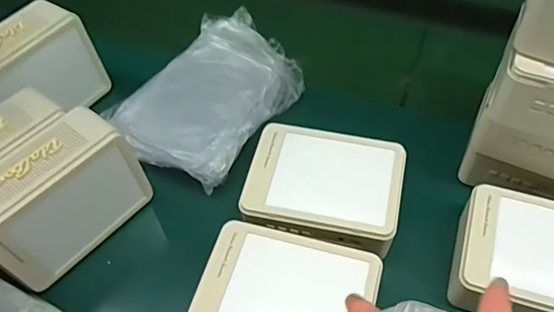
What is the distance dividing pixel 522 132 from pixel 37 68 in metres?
0.454

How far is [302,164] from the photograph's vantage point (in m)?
0.490

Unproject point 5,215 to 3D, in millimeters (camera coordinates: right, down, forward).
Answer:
(-205, 47, 377)

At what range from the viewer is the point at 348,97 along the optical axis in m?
0.635

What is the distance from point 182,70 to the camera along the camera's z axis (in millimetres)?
515

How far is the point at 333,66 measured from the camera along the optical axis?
2.217ft

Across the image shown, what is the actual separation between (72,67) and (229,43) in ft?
0.541

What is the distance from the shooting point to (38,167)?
0.398 m

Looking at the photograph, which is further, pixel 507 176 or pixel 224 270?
pixel 507 176

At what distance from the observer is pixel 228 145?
47.8 cm

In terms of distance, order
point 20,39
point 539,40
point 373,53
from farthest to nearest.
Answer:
point 373,53 > point 20,39 > point 539,40

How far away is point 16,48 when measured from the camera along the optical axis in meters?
0.482

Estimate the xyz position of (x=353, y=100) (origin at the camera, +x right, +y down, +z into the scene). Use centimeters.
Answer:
(10.0, -7.0, 63.3)

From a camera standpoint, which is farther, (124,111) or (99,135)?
(124,111)

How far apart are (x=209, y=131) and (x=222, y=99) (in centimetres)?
3.6

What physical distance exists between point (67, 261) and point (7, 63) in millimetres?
194

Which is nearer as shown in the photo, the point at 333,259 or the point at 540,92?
the point at 540,92

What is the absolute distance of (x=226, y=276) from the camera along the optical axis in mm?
388

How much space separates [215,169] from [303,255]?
0.127 m

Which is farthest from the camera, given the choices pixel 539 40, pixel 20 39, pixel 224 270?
pixel 20 39

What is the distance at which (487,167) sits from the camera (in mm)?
456

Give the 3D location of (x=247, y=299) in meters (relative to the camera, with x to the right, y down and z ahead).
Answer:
(-0.024, 0.116, 0.380)

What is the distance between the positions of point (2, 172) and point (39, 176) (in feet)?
0.091
